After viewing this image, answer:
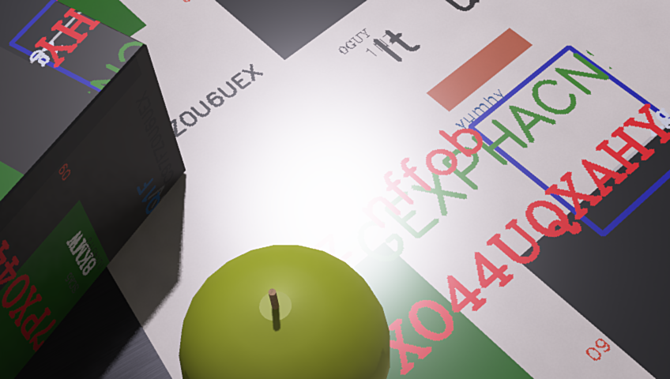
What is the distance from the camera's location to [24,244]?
39.3cm

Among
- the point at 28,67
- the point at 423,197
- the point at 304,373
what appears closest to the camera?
the point at 304,373

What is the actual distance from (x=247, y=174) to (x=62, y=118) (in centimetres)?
10.6

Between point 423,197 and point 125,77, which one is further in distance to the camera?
point 423,197

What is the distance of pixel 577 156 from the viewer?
47.0 centimetres

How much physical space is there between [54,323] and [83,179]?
66mm

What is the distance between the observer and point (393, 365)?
0.424 m

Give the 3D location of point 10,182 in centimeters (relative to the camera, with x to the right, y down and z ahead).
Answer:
(-11.0, -0.2, 37.4)

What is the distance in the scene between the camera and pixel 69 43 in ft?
1.331

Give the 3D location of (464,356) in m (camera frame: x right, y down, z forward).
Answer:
(0.050, 0.064, 0.424)

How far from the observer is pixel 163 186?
0.465 meters

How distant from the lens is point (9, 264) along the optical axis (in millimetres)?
390

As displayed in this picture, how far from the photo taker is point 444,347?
0.426m

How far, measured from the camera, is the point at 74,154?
395mm

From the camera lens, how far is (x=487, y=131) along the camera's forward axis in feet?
1.572

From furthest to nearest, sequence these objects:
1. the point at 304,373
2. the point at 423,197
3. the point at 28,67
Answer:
1. the point at 423,197
2. the point at 28,67
3. the point at 304,373

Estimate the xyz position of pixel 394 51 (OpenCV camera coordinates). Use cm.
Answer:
(2.7, -6.3, 50.6)

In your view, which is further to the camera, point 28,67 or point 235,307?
point 28,67

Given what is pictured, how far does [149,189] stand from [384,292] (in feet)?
0.347

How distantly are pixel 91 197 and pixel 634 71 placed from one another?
9.63 inches

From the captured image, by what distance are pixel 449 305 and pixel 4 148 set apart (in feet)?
0.589

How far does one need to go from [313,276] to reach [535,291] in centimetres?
10.9
